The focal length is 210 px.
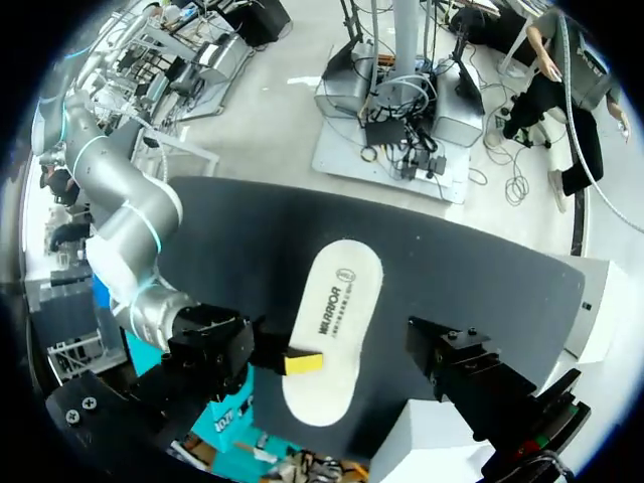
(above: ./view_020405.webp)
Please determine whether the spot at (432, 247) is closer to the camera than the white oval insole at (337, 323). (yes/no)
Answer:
No.
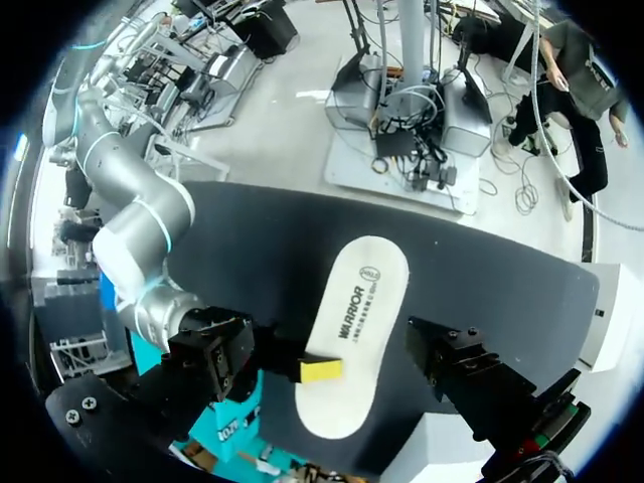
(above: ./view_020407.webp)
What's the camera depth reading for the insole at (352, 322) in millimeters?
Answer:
Approx. 178 mm.
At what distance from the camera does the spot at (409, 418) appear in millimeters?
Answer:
Approx. 305 mm.
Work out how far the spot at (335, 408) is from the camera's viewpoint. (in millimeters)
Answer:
Approx. 183 mm.
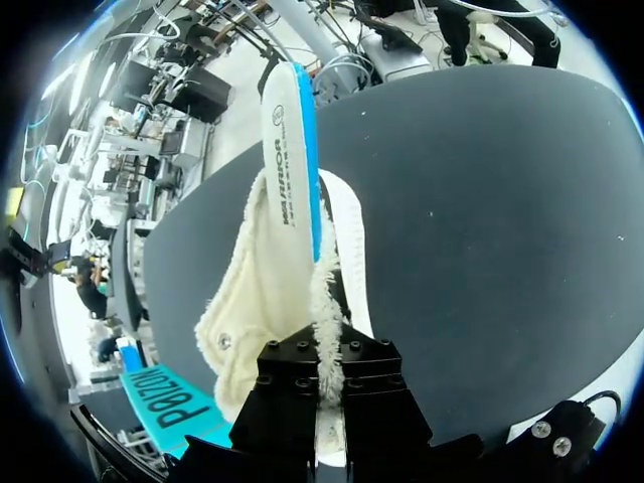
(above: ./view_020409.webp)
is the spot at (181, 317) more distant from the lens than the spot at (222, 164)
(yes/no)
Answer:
No.
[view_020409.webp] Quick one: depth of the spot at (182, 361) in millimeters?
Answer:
Approx. 320 mm.
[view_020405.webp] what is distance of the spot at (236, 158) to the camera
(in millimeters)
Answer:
Approx. 1253 mm.
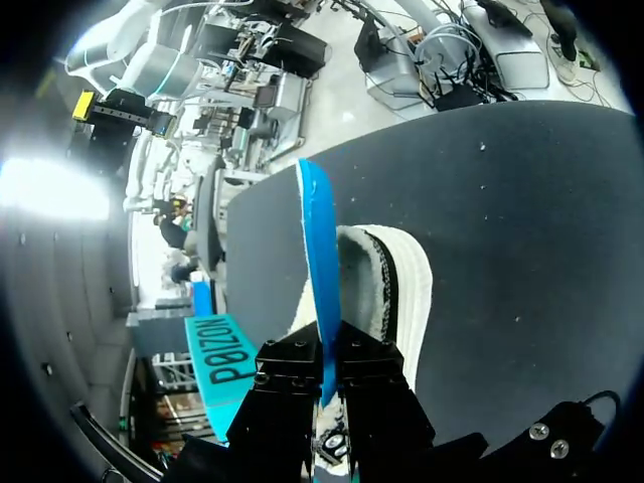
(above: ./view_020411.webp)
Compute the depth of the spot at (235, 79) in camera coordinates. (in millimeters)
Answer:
Approx. 1562 mm.
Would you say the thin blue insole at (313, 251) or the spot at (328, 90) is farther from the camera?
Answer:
The spot at (328, 90).
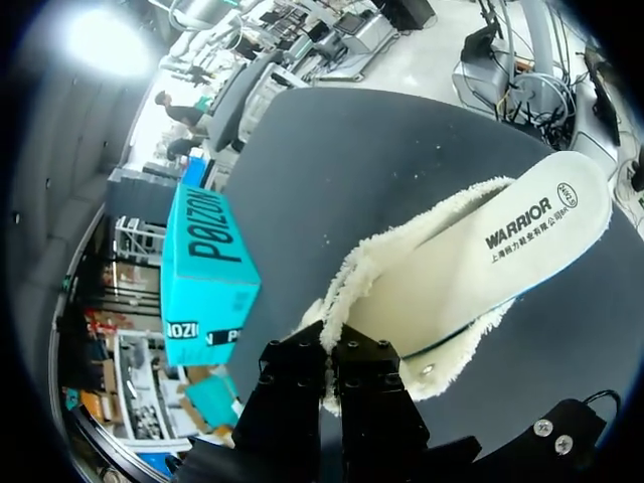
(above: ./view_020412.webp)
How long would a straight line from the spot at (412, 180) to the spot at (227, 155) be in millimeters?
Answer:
Approx. 1260 mm.
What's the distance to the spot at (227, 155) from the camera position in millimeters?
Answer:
Approx. 1116 mm.
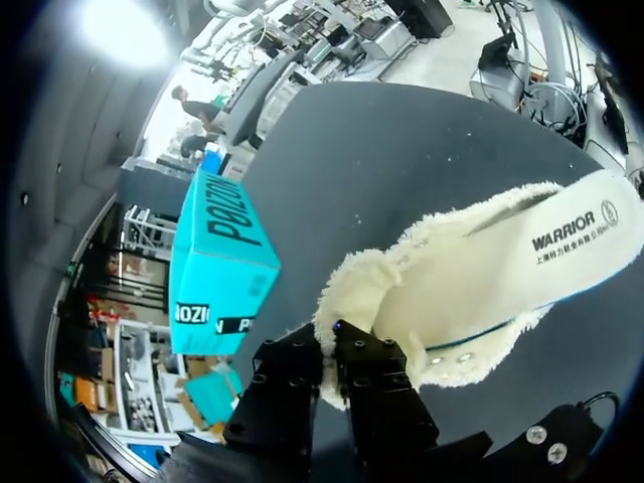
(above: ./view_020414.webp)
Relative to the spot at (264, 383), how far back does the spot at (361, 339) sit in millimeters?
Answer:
Approx. 27 mm.
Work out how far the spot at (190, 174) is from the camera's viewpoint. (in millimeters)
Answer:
Approx. 1445 mm.
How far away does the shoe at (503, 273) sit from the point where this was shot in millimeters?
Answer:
Approx. 128 mm.
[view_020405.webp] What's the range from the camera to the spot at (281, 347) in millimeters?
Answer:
Approx. 199 mm.
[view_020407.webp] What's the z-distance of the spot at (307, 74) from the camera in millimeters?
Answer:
Approx. 1217 mm.
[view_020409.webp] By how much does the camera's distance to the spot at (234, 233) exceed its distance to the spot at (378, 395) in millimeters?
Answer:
Approx. 172 mm.
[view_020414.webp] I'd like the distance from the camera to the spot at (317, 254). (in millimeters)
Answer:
Approx. 300 mm.
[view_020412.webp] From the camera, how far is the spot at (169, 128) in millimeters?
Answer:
Approx. 3224 mm.
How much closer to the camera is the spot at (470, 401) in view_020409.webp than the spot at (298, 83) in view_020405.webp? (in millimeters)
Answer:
1015 mm.
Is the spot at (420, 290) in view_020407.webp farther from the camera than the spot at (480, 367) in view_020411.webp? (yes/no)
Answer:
Yes.
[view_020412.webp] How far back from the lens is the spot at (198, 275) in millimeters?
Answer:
Approx. 275 mm.
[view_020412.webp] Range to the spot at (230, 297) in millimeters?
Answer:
Approx. 330 mm.
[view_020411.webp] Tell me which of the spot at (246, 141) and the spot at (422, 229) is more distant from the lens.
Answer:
The spot at (246, 141).
